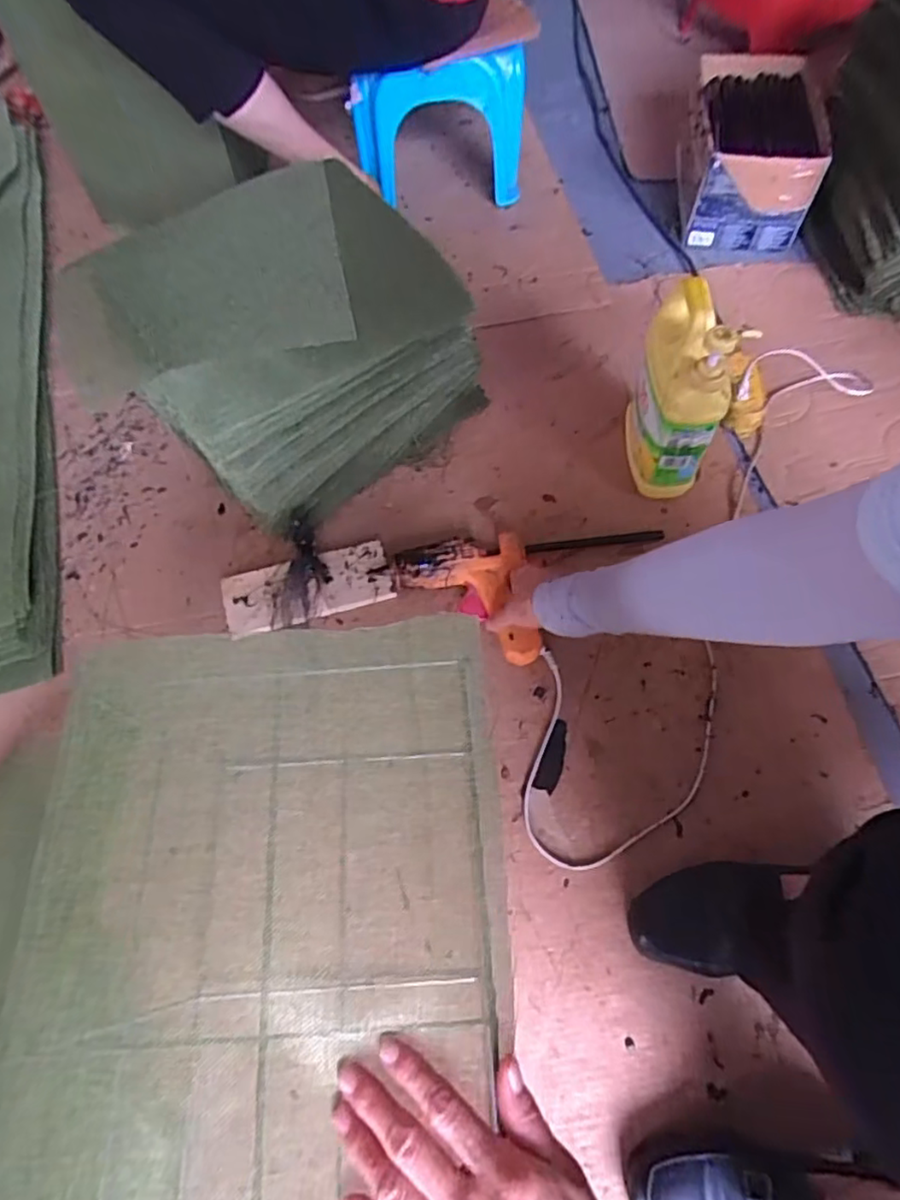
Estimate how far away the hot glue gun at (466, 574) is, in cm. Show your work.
Edges: (395, 561), (526, 561)
Actual size ≈ 15.1 cm
Apparent size = 526 - 395 = 131 px
Focal length ≈ 620 px
Depth = focal length · actual size / apparent size = 620 · 15.1 / 131 = 71.5 cm
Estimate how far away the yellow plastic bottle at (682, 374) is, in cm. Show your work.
Edges: (705, 279), (648, 498)
Actual size ≈ 25.9 cm
Apparent size = √((705 - 648)² + (498 - 279)²) = 226 px
Depth = focal length · actual size / apparent size = 620 · 25.9 / 226 = 71.1 cm
